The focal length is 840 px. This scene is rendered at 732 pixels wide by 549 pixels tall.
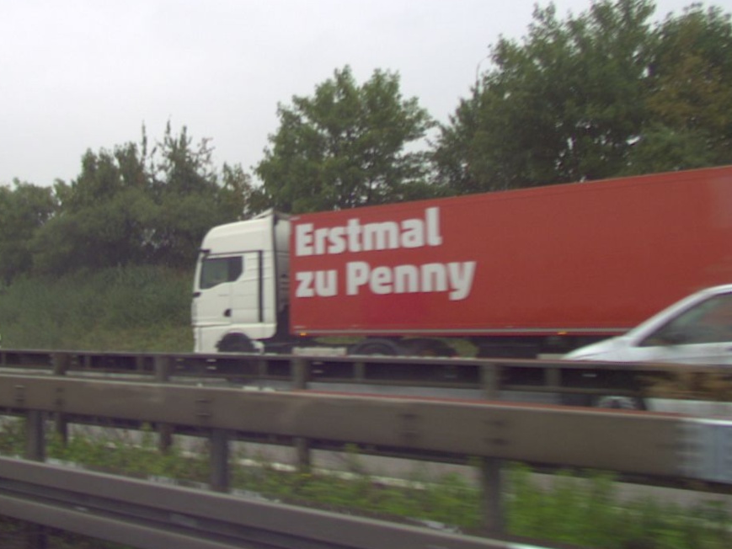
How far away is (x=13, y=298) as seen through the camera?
42.1m

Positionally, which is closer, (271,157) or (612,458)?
(612,458)

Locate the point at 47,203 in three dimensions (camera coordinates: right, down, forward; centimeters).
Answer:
(-1872, -425, 4758)

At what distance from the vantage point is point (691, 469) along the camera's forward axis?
8.85ft

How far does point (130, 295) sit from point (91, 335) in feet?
8.33

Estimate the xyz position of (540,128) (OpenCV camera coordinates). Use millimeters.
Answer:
(5707, -4818, 30845)

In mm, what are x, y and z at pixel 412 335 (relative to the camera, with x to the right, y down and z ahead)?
(849, 1161, 17029)

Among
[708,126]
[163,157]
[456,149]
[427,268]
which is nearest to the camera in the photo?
[427,268]

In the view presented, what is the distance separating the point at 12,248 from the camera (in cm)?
4573

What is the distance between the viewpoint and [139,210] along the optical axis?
41.7 metres

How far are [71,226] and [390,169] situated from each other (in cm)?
1694

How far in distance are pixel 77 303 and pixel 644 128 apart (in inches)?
968

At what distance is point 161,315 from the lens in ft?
116

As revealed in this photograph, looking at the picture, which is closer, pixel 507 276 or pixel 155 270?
pixel 507 276

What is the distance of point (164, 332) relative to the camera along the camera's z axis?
114 feet

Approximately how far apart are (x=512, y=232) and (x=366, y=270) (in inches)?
164

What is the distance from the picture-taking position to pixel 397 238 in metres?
17.2

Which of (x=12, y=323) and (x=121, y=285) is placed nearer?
(x=121, y=285)

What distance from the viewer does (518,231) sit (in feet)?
52.7

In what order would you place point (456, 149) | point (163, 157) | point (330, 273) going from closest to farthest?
point (330, 273) → point (456, 149) → point (163, 157)

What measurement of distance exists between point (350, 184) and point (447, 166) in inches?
234

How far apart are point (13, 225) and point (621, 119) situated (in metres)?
33.6

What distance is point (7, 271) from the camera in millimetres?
46209
